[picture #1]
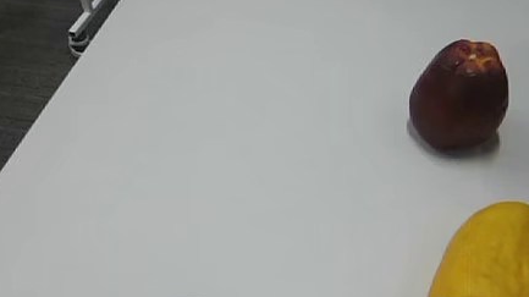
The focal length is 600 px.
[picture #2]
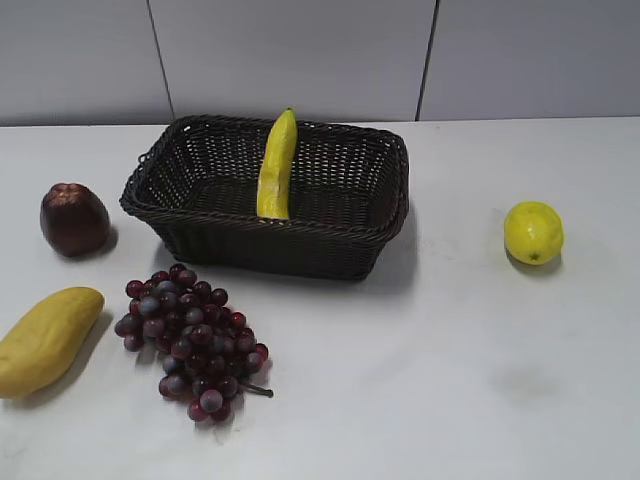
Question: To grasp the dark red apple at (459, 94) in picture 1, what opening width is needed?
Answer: I'd estimate 2.7 in.

